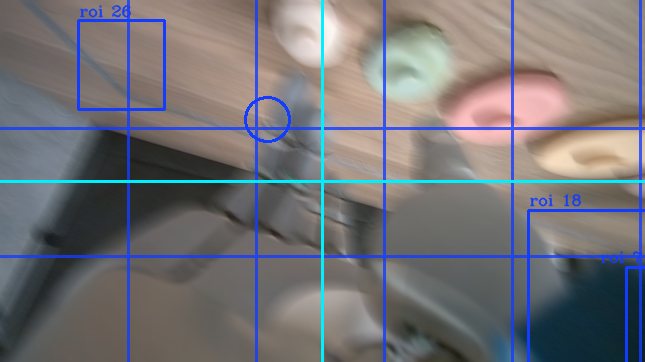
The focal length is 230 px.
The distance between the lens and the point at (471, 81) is 0.191 meters.
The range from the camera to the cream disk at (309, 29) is 0.157 meters.
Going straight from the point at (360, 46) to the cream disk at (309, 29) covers 0.048 meters.
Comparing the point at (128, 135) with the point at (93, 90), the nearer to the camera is the point at (93, 90).
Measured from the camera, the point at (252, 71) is 0.243 meters away.
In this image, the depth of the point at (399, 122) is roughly 0.270 meters.
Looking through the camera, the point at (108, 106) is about 0.430 meters away.
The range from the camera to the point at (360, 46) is 0.183 meters.
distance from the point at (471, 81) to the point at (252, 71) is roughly 0.212 meters
